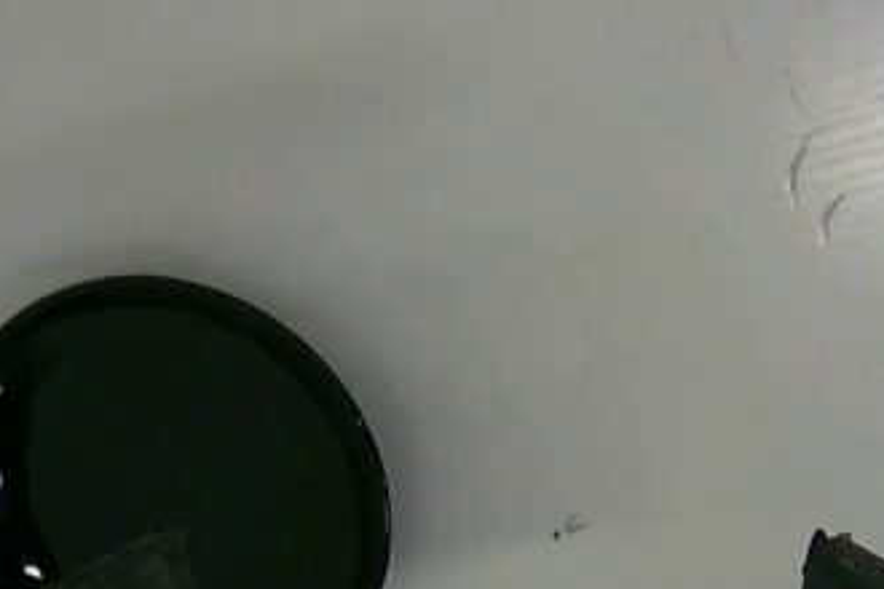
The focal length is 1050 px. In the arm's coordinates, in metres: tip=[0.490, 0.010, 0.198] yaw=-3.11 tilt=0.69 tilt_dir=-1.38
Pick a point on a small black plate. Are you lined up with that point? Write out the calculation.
Small black plate: at (137, 405)
Spot straight below the gripper: (595, 377)
Error right in the image ≈ -0.143 m
Error up in the image ≈ -0.008 m
Image right, in the arm's axes = (cos(yaw), sin(yaw)) = (cos(-3.11), sin(-3.11)) = (-1.000, -0.032)
Image up, in the arm's axes = (-sin(yaw), cos(yaw)) = (0.032, -1.000)
Move = error right * image right + error up * image up = -0.143 * (-1.000, -0.032) + (-0.008) * (0.032, -1.000) = (0.143, 0.013) m
Goal = tip + move = (0.490, 0.010) + (0.143, 0.013) = (0.633, 0.023) m
Length of the move = sqrt(0.143^2 + 0.013^2) = 0.144 m
Lined up (within 0.02 m)? 0.144 >= 0.02, so no
